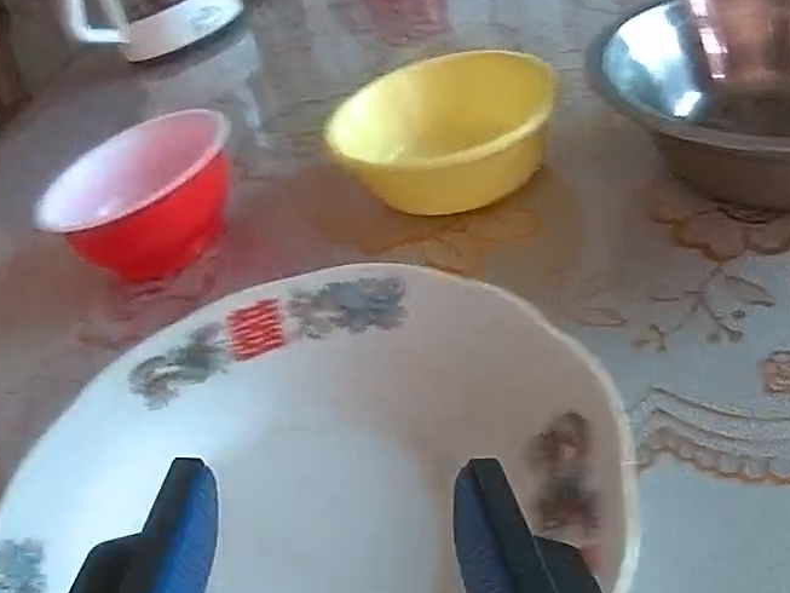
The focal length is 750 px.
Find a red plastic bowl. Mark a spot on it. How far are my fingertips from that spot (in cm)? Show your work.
Where the fingertips would meet: pixel (339, 485), depth: about 12.9 cm
Red plastic bowl: pixel (157, 206), depth: about 34.7 cm
Forward = object depth - fingertip depth = 34.7 - 12.9 = 21.8 cm
Right of the fingertips: about -8.4 cm
Down from the fingertips: about -7.1 cm
Total distance = sqrt(forward^2 + right^2 + down^2) = sqrt(21.8^2 + (-8.4)^2 + (-7.1)^2) = 24.4 cm
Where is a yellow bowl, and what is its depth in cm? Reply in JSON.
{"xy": [433, 162], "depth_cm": 30.9}
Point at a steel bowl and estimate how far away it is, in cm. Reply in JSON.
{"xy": [776, 91], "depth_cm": 30.7}
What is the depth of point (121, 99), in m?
0.665
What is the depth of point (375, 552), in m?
0.213
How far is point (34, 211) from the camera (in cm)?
53.0
